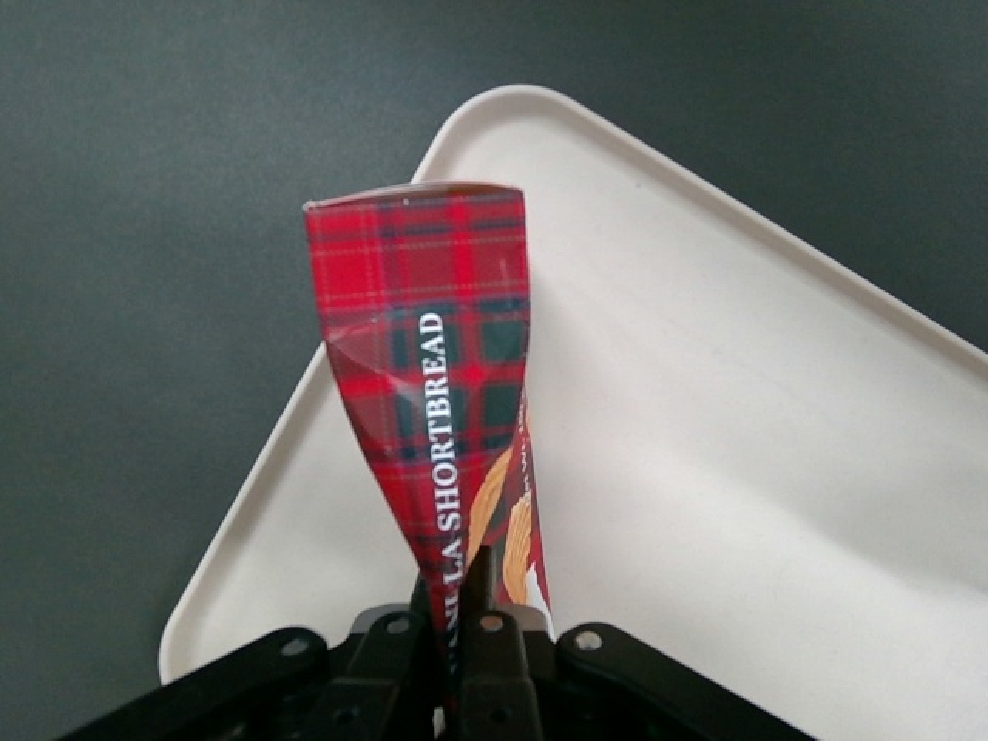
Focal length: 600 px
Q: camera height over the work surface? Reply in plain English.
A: It's 22.4 cm up.
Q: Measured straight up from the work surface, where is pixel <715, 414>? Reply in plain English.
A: It's 0.0 cm up.
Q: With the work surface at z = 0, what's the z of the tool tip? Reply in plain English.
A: The drop is 6.3 cm.
